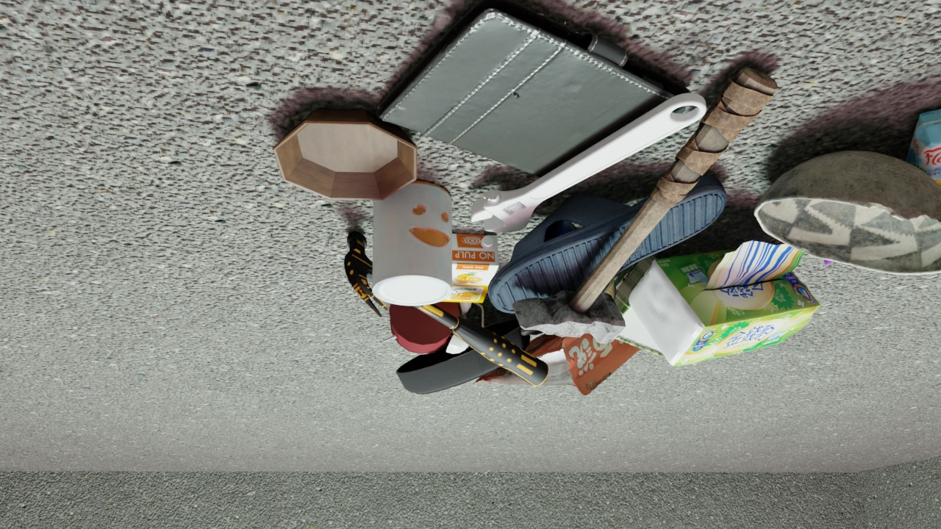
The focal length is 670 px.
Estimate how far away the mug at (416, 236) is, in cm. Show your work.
Edges: (415, 181), (413, 307)
Physical size across the view ≈ 12.8 cm
Size in the image = sqrt((415 - 413)^2 + (307 - 181)^2) = 126 px
Distance = focal length * physical size / size in the image = 670 * 12.8 / 126 = 68.1 cm
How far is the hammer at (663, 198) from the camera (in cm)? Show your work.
Edges: (763, 74), (574, 309)
Physical size across the view ≈ 27.9 cm
Size in the image = sqrt((763 - 574)^2 + (309 - 74)^2) = 302 px
Distance = focal length * physical size / size in the image = 670 * 27.9 / 302 = 61.9 cm
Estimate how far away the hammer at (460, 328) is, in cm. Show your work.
Edges: (348, 244), (542, 383)
Physical size across the view ≈ 28.4 cm
Size in the image = sqrt((542 - 348)^2 + (383 - 244)^2) = 239 px
Distance = focal length * physical size / size in the image = 670 * 28.4 / 239 = 79.6 cm
